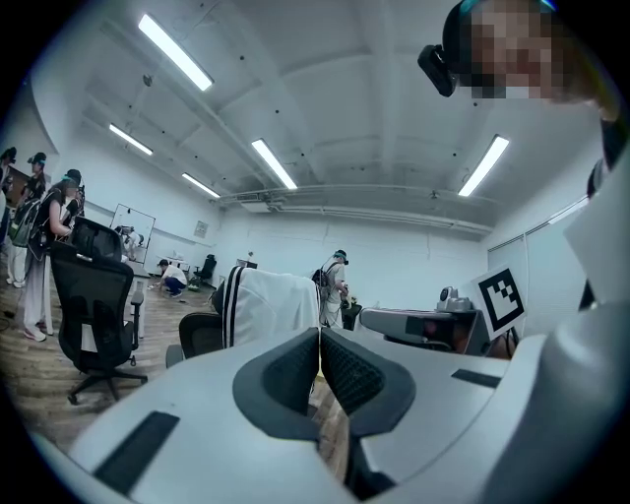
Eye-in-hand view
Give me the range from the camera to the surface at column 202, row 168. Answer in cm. 355.7 centimetres from the camera.
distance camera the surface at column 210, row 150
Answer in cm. 287.3 centimetres or so.
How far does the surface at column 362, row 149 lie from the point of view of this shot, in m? Roughly 2.647 metres from the viewpoint.
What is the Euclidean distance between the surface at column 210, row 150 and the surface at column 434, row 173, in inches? Best guess: 215.0 inches.
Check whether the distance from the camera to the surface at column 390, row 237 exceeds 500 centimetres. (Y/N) N
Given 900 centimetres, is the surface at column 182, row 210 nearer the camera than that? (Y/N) Y
